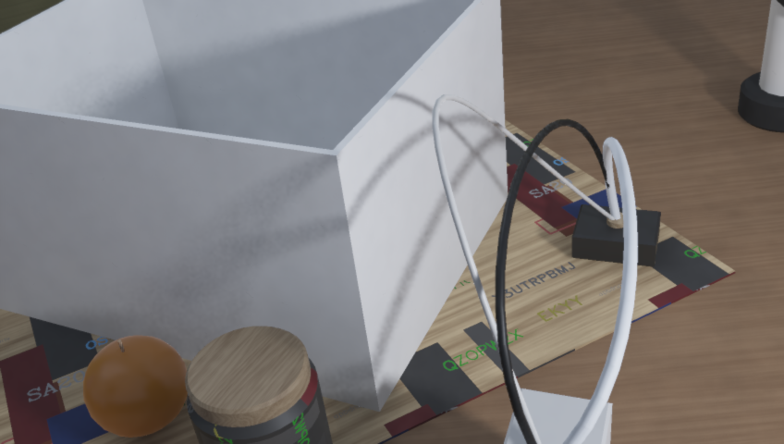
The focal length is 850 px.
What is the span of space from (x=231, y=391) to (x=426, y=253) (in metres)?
0.22

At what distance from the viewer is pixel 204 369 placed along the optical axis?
52.6cm

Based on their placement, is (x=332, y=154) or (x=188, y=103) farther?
(x=188, y=103)

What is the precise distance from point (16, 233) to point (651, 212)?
0.54 m

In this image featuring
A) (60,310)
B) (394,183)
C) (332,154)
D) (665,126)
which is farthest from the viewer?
(665,126)

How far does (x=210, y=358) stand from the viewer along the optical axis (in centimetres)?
53.3

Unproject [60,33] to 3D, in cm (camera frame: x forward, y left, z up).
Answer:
(80.6, 31.4, 17.8)

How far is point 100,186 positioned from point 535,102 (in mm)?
561

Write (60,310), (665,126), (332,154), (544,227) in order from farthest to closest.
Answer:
(665,126) → (544,227) → (60,310) → (332,154)

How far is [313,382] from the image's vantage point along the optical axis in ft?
1.74

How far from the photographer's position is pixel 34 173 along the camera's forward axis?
64.6cm

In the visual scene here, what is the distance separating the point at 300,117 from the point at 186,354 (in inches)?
11.98

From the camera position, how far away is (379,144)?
559 mm

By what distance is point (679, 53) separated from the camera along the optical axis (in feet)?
3.54

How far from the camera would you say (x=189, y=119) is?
96.9cm

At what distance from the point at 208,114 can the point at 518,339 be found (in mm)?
462

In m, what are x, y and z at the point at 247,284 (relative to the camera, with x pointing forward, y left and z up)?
(0.613, 0.104, -0.045)

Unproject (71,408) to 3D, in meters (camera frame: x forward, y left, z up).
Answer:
(0.670, 0.252, -0.147)

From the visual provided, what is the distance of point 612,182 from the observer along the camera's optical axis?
2.397 feet

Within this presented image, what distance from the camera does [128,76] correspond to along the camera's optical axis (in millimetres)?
898

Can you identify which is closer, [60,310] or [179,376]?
[179,376]

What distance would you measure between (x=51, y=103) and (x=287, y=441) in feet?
1.52
